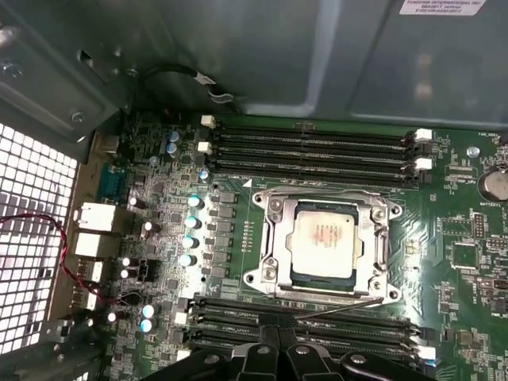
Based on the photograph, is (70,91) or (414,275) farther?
(414,275)

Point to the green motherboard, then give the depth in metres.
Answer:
(468, 254), 0.205 metres

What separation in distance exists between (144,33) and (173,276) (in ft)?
0.500

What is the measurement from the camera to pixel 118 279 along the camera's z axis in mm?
221

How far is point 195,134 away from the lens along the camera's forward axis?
240 millimetres

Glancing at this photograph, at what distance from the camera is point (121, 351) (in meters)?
0.212

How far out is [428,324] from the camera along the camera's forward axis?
7.81 inches

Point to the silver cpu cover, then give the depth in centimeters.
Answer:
[373,239], 20.5 centimeters

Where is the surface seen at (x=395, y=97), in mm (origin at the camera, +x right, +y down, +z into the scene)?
(89, -61, 195)

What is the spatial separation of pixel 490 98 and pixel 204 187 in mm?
190

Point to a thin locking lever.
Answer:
(341, 308)

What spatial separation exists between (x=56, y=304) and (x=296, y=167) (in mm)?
179

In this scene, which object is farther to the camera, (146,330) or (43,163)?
(146,330)

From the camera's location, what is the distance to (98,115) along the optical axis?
0.611 feet

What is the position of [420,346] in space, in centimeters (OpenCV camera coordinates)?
(9.8, 8.8, 18.2)

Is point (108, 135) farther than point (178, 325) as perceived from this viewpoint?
Yes

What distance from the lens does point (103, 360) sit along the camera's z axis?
212mm

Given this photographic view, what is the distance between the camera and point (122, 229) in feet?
0.706

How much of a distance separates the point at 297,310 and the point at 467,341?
0.106 metres

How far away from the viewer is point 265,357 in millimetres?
100
